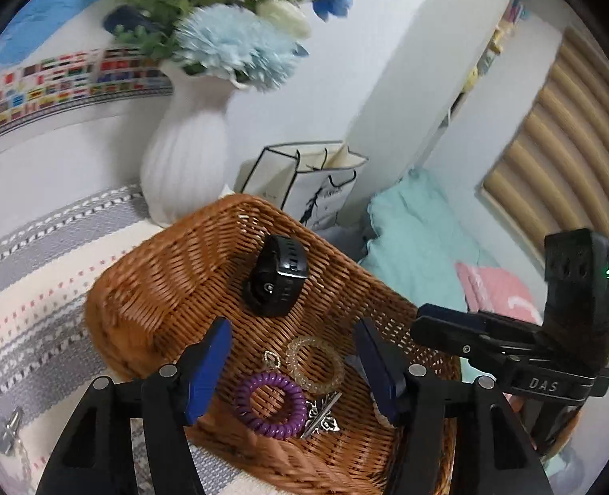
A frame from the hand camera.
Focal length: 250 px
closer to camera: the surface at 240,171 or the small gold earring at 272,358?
The small gold earring at 272,358.
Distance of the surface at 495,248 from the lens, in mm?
Approx. 1058 mm.
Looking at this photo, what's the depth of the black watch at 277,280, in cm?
Approx. 17.2 cm.
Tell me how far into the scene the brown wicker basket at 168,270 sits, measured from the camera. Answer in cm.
Approx. 16.5 cm.
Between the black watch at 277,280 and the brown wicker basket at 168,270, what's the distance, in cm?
Approx. 8.3 cm.
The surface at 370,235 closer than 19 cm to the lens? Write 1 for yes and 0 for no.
0
